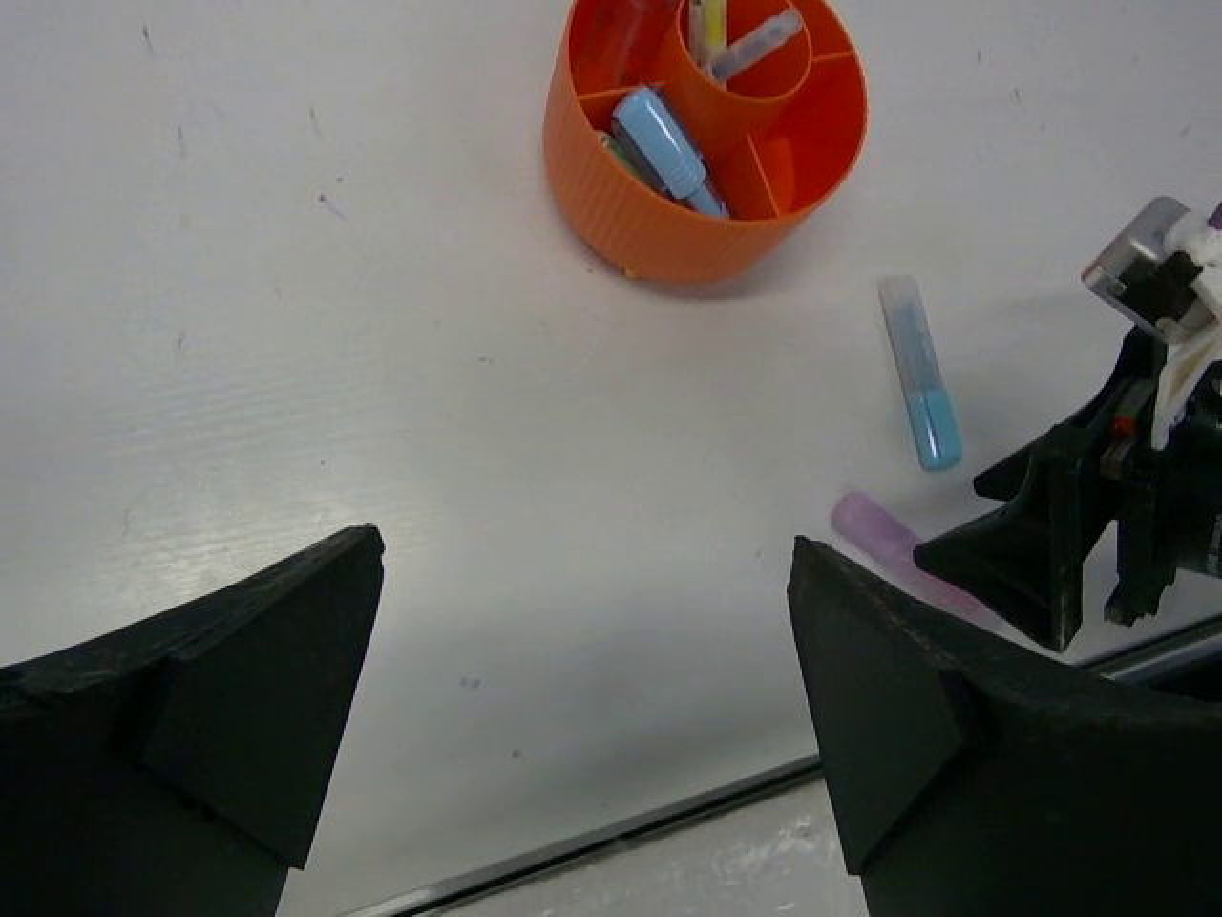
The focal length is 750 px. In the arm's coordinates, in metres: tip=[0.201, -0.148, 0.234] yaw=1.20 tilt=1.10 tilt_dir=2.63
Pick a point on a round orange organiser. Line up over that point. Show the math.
Round orange organiser: at (753, 115)
Where the gripper would land: (474, 588)
Offset right in the picture ≈ 0.099 m
Offset up in the picture ≈ 0.198 m
Picture right, in the arm's axes = (cos(yaw), sin(yaw)) = (cos(1.20), sin(1.20)) = (0.362, 0.932)
Picture up, in the arm's axes = (-sin(yaw), cos(yaw)) = (-0.932, 0.362)
Move = offset right × picture right + offset up × picture up = 0.099 × (0.362, 0.932) + 0.198 × (-0.932, 0.362) = (-0.149, 0.164) m
New position = tip + move = (0.201, -0.148) + (-0.149, 0.164) = (0.052, 0.016) m
Length of the move = √((-0.149)² + 0.164²) = 0.222 m
Lined up to begin with (within 0.02 m)? 0.222 ≥ 0.02, so no
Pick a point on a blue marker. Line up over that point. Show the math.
Blue marker: at (930, 415)
Where the gripper would land: (474, 588)
Offset right in the picture ≈ 0.253 m
Offset up in the picture ≈ 0.102 m
Picture right, in the arm's axes = (cos(yaw), sin(yaw)) = (cos(1.20), sin(1.20)) = (0.362, 0.932)
Picture up, in the arm's axes = (-sin(yaw), cos(yaw)) = (-0.932, 0.362)
Move = offset right × picture right + offset up × picture up = 0.253 × (0.362, 0.932) + 0.102 × (-0.932, 0.362) = (-0.003, 0.273) m
New position = tip + move = (0.201, -0.148) + (-0.003, 0.273) = (0.198, 0.125) m
Length of the move = √((-0.003)² + 0.273²) = 0.273 m
Lined up to begin with (within 0.02 m)? 0.273 ≥ 0.02, so no
